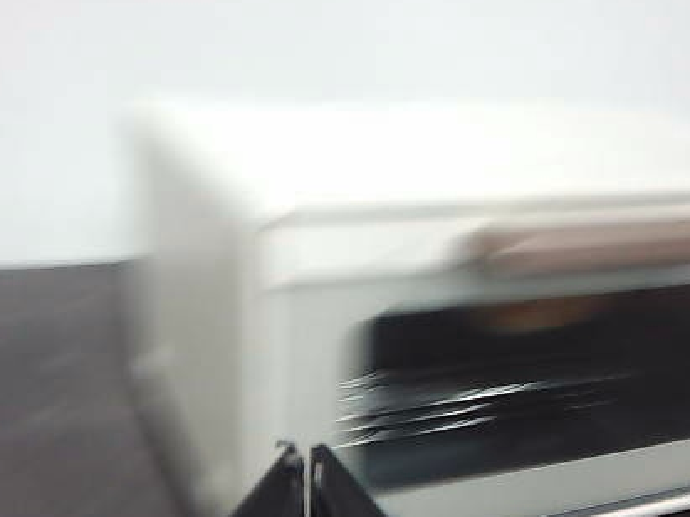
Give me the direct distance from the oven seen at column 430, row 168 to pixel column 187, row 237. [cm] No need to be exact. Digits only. 11
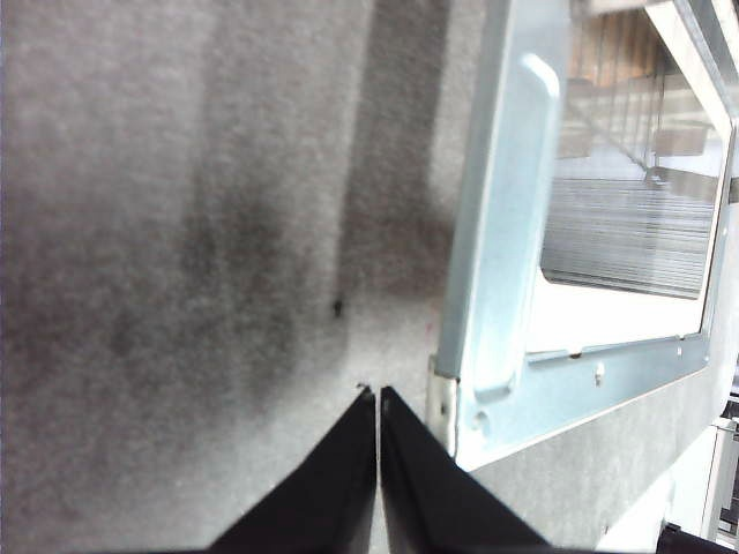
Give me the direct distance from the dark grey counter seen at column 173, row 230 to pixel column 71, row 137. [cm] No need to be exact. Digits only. 2
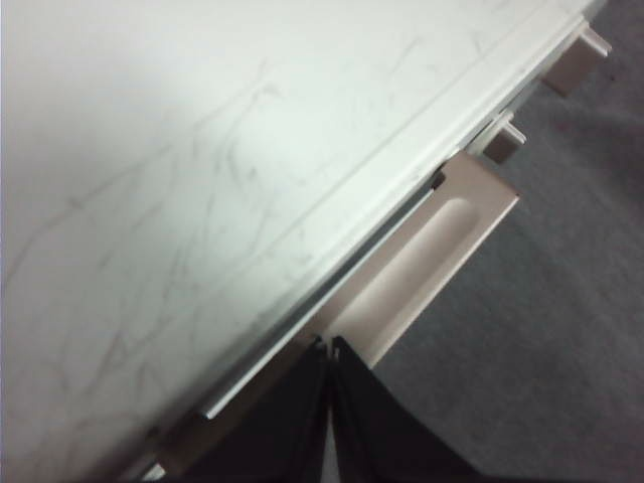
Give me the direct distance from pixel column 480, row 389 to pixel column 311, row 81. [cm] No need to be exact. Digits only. 26
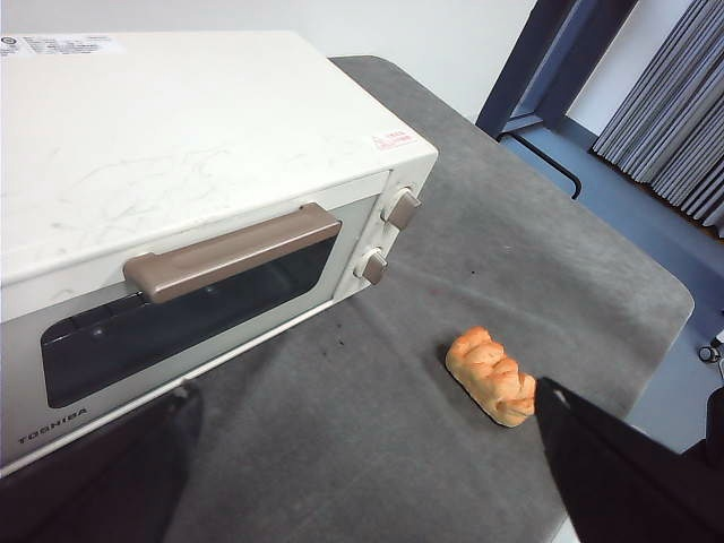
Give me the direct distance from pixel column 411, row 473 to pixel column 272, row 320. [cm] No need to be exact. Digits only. 18
